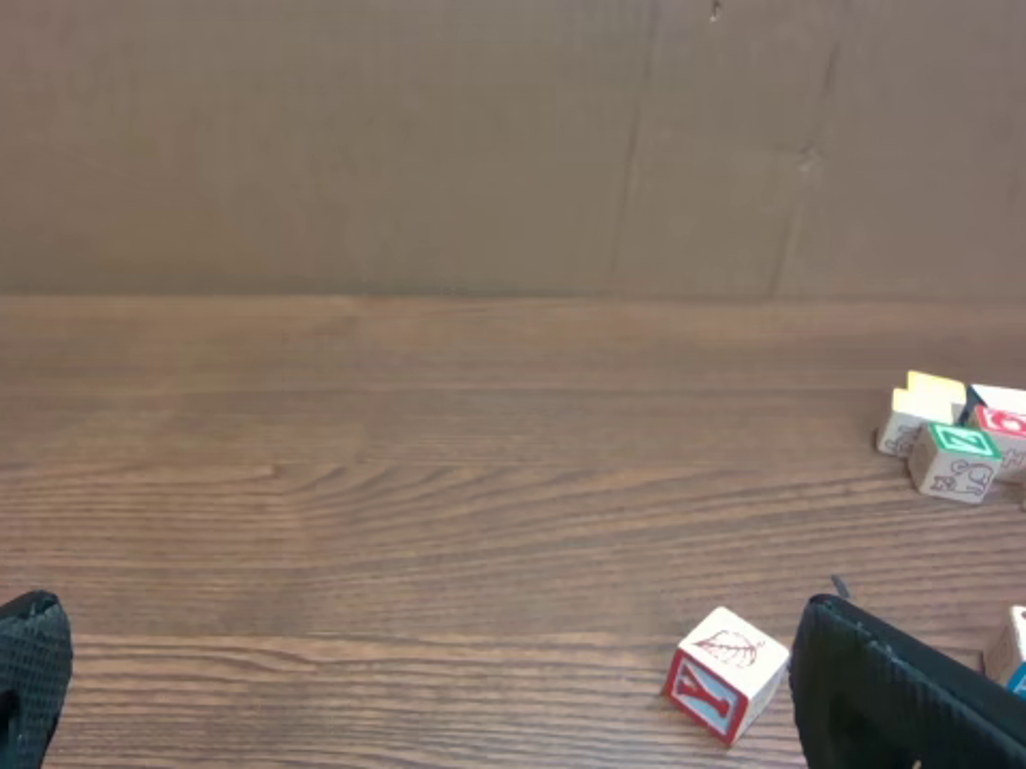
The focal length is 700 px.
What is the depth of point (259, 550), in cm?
34.2
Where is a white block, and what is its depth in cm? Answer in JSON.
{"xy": [725, 671], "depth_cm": 24.9}
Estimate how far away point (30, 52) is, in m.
0.523
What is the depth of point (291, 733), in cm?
25.9
